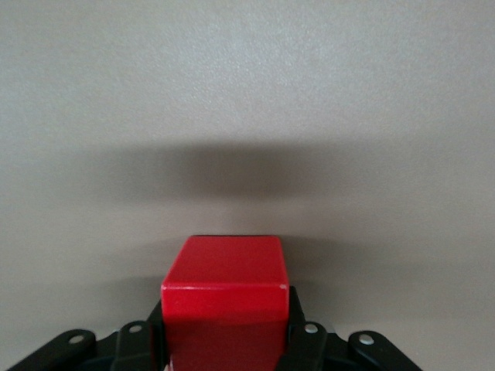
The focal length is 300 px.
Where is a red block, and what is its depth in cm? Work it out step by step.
Position in the image: (226, 285)
Edge pixels: (162, 303), (288, 303)
Size in the image = 288 - 162 = 126 px
Physical size: about 5.0 cm
Depth = focal length * physical size / size in the image = 300 * 5.0 / 126 = 11.9 cm
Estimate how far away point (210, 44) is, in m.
0.138
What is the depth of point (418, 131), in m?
0.146
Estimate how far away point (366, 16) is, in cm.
13.4
